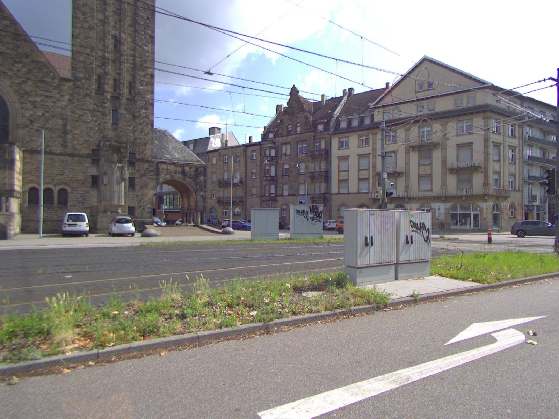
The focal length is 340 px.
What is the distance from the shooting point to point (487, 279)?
703 centimetres

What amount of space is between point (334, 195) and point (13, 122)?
42.5m

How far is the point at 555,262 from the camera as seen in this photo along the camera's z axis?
890 centimetres

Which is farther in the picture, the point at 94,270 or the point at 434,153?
the point at 434,153

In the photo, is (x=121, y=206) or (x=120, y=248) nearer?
(x=120, y=248)

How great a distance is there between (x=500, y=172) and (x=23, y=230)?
54.8m

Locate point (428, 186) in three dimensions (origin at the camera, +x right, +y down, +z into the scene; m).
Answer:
(21.36, -3.17, 48.92)

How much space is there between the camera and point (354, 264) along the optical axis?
6.60 meters

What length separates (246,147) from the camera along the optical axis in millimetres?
68901

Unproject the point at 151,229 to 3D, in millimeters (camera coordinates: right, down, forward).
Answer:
(-10426, 1537, 28190)

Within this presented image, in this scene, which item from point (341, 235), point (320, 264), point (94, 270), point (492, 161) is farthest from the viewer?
point (492, 161)

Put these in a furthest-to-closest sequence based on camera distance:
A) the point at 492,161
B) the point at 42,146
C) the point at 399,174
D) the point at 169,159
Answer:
the point at 399,174 → the point at 492,161 → the point at 169,159 → the point at 42,146

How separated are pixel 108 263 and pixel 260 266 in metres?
4.11

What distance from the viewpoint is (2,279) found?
6900 mm

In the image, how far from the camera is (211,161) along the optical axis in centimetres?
7467

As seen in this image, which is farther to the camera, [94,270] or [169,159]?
[169,159]

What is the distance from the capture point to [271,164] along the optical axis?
6477 cm

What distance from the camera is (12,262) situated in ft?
30.4

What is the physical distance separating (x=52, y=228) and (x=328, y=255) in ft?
92.5

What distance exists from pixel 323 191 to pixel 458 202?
2066 centimetres

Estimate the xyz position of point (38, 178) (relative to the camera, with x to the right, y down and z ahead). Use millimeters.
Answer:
(-20600, -2507, 29756)

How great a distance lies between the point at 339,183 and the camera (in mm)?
57181

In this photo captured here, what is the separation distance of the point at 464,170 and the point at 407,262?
45.3m
